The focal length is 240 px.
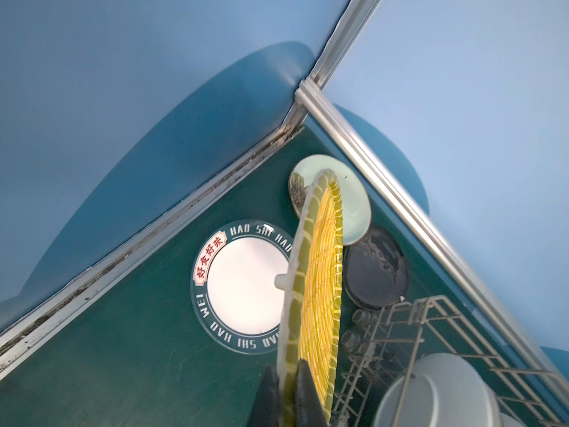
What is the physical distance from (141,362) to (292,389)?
1.029 feet

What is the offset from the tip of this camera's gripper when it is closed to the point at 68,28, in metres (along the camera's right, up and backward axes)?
(-0.117, 0.154, -0.053)

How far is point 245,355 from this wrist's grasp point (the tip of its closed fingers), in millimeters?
291

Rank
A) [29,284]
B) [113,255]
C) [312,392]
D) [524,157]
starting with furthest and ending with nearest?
[524,157] → [113,255] → [29,284] → [312,392]

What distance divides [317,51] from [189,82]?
0.285m

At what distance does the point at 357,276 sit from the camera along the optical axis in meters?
0.461

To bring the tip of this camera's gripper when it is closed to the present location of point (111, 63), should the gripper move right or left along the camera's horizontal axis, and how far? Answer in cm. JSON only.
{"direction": "left", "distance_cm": 11.6}

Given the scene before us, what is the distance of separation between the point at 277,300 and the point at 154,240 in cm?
21.0

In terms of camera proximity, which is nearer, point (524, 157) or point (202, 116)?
point (202, 116)

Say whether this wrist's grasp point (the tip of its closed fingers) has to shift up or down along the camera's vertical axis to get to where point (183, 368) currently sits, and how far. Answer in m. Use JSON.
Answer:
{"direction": "down", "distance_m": 0.134}

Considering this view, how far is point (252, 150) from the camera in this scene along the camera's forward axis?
0.493 metres

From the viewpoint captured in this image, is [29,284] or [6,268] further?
[29,284]

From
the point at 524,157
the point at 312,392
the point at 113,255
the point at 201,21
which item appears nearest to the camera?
the point at 312,392

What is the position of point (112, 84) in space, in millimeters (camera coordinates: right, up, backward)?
(-125, 86, -183)

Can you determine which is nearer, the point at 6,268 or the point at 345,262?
the point at 6,268

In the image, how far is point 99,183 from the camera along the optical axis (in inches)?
9.37

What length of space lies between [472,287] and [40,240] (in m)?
0.715

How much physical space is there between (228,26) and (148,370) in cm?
37.1

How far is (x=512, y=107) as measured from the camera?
0.368m

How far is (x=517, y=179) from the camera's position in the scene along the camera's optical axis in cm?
40.8

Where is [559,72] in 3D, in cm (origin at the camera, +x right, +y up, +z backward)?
(34.9, 16.6, -32.7)

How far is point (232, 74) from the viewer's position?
295mm

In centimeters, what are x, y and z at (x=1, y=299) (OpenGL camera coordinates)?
(-28.8, -8.1, -23.3)

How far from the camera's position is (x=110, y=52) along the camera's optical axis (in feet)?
0.549

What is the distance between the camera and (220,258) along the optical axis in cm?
37.5

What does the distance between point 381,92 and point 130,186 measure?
43.5cm

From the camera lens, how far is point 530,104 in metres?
0.356
